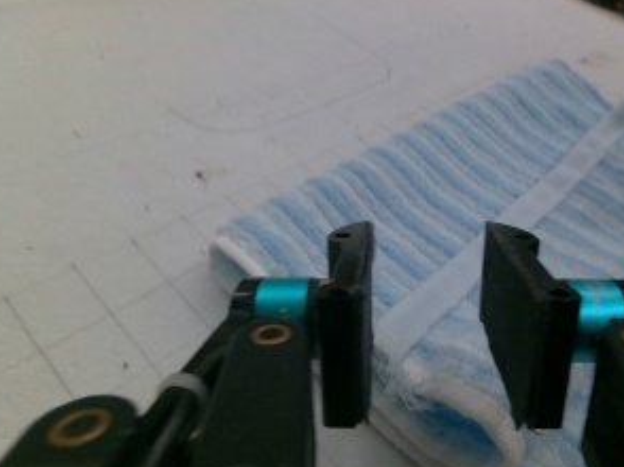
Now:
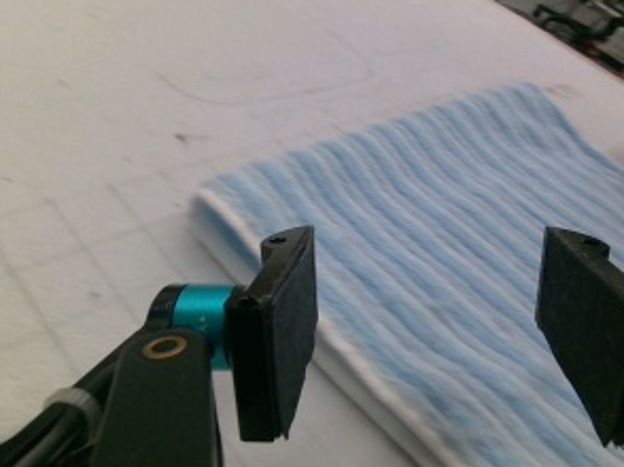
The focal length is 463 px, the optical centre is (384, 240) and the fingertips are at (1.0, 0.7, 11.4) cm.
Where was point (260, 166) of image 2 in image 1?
[278, 202]
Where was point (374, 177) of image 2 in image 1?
[402, 192]
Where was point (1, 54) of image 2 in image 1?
[15, 112]
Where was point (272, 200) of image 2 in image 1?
[294, 238]
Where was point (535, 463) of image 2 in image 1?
out of view
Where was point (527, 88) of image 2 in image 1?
[555, 66]
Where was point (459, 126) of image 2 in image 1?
[487, 120]
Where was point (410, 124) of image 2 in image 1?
[435, 127]
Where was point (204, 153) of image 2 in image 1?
[225, 189]
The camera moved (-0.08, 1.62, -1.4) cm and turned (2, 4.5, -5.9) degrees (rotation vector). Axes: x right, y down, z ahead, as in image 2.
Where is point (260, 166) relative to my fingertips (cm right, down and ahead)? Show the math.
Same point in image 1: (278, 202)
Lens distortion: small
Without the rotation = (278, 202) rotated by (-2, -4.5, 5.9) degrees = (243, 205)
Parallax in y = 205 - 166 = 39 px
Pixels from centre = 205 - 240 = -35 px
Depth = (focal length · move down - pixels from centre · move ahead) / parallax = (463 · 1.62 - (-35) · (-1.4)) / 39 = (750.06 - 49) / 39 = 701.06 / 39 = 18.0 cm
Right of the camera = (x - centre x) · depth / focal length = (260 - 384) · 18.0 / 463 = -4.8 cm
Down from the camera = (y - centre y) · depth / focal length = (166 - 240) · 18.0 / 463 = -2.9 cm
Offset = (right, down, depth) - fingertips = (-4.8, -2.9, 18.0) - (1.0, 0.7, 11.4) = (-5.8, -3.6, 6.6) cm
Between the fingers? no
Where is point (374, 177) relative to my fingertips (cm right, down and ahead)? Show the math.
Same point in image 1: (402, 192)
Lens distortion: small
Without the rotation = (402, 192) rotated by (-2, -4.5, 5.9) degrees = (370, 209)
Parallax in y = 209 - 177 = 32 px
Pixels from centre = 209 - 240 = -31 px
Depth = (focal length · move down - pixels from centre · move ahead) / parallax = (463 · 1.62 - (-31) · (-1.4)) / 32 = (750.06 - 43.4) / 32 = 706.66 / 32 = 22.1 cm
Right of the camera = (x - centre x) · depth / focal length = (374 - 384) · 22.1 / 463 = -0.5 cm
Down from the camera = (y - centre y) · depth / focal length = (177 - 240) · 22.1 / 463 = -3.0 cm
Offset = (right, down, depth) - fingertips = (-0.5, -3.0, 22.1) - (1.0, 0.7, 11.4) = (-1.5, -3.7, 10.7) cm
Between the fingers? no
